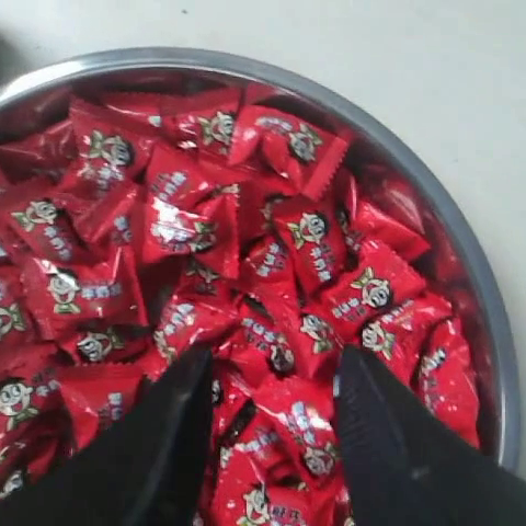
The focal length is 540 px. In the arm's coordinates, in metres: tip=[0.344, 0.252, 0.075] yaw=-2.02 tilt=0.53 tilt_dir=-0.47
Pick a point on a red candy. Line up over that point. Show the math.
Red candy: at (384, 279)
Spot straight below the gripper: (272, 363)
Gap right in the picture ≈ 0.042 m
Gap up in the picture ≈ 0.031 m
Picture right, in the arm's axes = (cos(yaw), sin(yaw)) = (cos(-2.02), sin(-2.02)) = (-0.434, -0.901)
Picture up, in the arm's axes = (-sin(yaw), cos(yaw)) = (0.901, -0.434)
Move = gap right * picture right + gap up * picture up = 0.042 * (-0.434, -0.901) + 0.031 * (0.901, -0.434) = (0.010, -0.051) m
New position = tip + move = (0.344, 0.252) + (0.010, -0.051) = (0.354, 0.201) m
Distance to move = sqrt(0.010^2 + (-0.051)^2) = 0.052 m
Already lined up (within 0.02 m)? 0.052 >= 0.02, so no
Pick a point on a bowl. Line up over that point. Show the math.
Bowl: at (31, 103)
Spot straight below the gripper: (272, 363)
Gap right in the picture ≈ -0.088 m
Gap up in the picture ≈ 0.091 m
Picture right, in the arm's axes = (cos(yaw), sin(yaw)) = (cos(-2.02), sin(-2.02)) = (-0.434, -0.901)
Picture up, in the arm's axes = (-sin(yaw), cos(yaw)) = (0.901, -0.434)
Move = gap right * picture right + gap up * picture up = -0.088 * (-0.434, -0.901) + 0.091 * (0.901, -0.434) = (0.120, 0.040) m
New position = tip + move = (0.344, 0.252) + (0.120, 0.040) = (0.464, 0.292) m
Distance to move = sqrt(0.120^2 + 0.040^2) = 0.126 m
Already lined up (within 0.02 m)? 0.126 >= 0.02, so no
